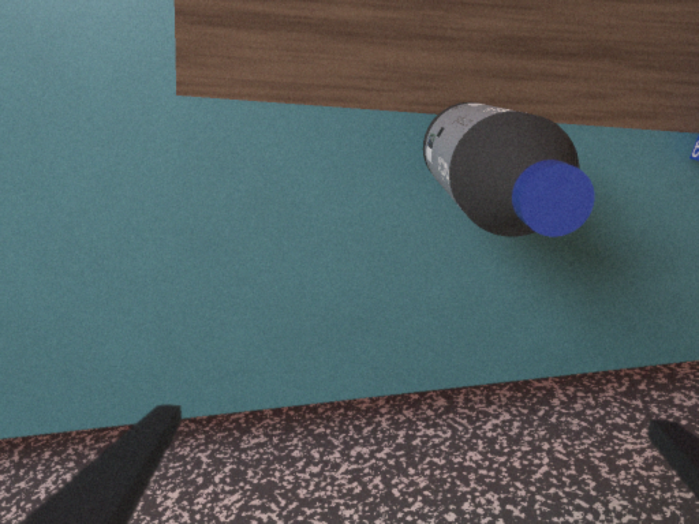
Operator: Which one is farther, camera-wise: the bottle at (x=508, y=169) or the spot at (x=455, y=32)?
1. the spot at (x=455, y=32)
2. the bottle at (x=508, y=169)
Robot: 1. the spot at (x=455, y=32)
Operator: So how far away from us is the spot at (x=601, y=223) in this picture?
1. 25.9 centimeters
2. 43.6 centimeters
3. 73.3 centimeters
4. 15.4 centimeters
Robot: 2. 43.6 centimeters
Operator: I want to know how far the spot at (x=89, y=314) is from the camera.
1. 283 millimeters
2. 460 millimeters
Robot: 2. 460 millimeters
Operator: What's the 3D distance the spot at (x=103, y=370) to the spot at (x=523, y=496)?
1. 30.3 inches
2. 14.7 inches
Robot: 2. 14.7 inches
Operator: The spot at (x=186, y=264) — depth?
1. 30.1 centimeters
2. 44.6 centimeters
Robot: 2. 44.6 centimeters
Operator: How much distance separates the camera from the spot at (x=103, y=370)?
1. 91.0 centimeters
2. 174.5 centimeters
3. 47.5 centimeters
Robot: 3. 47.5 centimeters
